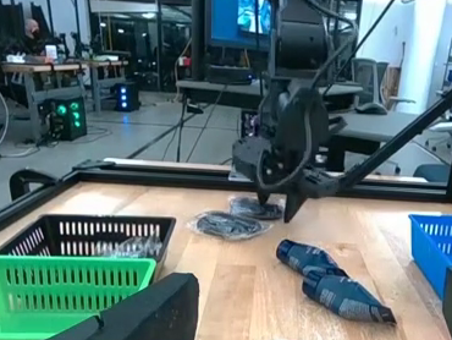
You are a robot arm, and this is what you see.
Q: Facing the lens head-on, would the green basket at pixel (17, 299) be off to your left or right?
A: right
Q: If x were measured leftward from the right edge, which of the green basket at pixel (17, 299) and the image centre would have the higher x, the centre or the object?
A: the object
